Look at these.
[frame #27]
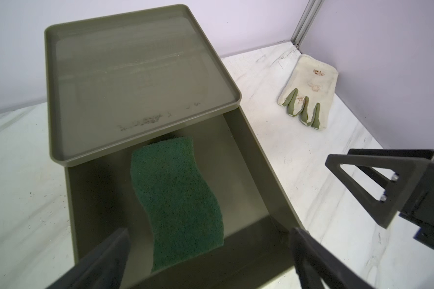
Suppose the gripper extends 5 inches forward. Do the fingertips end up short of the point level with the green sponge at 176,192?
No
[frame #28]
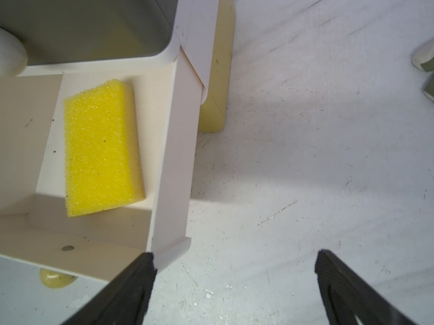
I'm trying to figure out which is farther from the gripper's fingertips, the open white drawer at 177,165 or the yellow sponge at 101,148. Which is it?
yellow sponge
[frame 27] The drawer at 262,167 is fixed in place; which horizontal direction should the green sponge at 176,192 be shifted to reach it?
right
